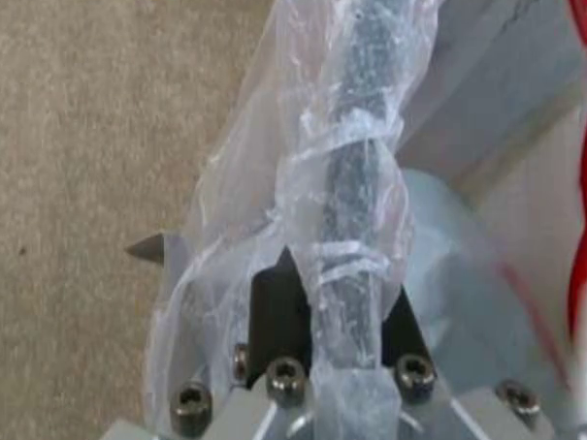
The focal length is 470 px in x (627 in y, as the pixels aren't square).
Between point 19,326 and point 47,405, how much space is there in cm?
5.3

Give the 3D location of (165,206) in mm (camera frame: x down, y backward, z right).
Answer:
(-8, -418, -114)

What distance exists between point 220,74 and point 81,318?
9.19 inches

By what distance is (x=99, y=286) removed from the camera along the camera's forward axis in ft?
1.245

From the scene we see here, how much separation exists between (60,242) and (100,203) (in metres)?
0.042

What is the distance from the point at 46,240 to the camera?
382 mm

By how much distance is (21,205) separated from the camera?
0.387m

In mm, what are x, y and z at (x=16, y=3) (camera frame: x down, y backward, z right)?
(-160, -463, -272)

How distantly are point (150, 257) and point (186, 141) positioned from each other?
0.319ft

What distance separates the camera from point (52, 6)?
0.475 m

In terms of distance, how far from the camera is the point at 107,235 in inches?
15.65

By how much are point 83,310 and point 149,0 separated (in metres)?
0.273

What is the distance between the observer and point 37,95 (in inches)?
16.96

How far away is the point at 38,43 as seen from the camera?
0.452m

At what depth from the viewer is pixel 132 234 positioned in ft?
1.322

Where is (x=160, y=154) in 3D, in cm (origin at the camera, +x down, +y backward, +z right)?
(-4.5, -43.8, -12.3)

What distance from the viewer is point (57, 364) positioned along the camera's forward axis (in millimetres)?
348
